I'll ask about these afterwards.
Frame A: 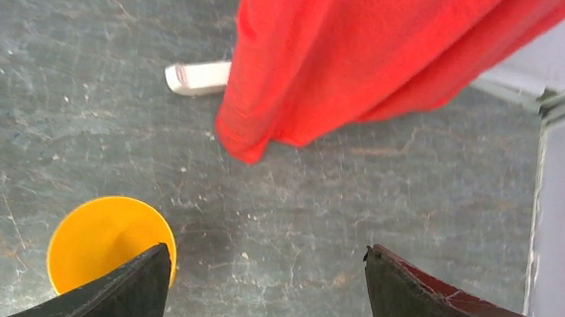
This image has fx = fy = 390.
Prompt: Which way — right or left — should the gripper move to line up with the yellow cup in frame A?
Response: left

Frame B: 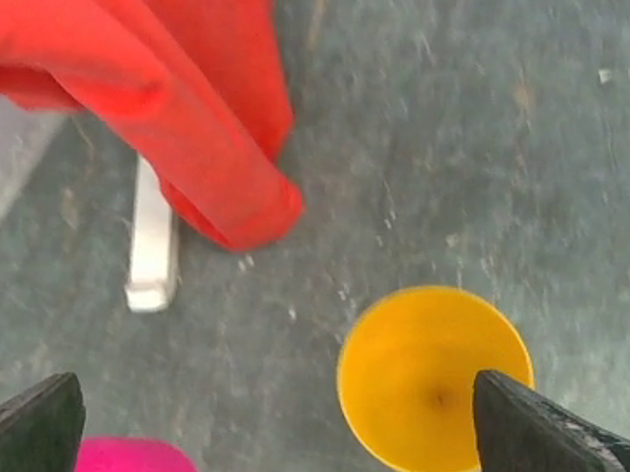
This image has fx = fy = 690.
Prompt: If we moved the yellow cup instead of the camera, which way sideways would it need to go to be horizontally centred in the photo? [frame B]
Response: left

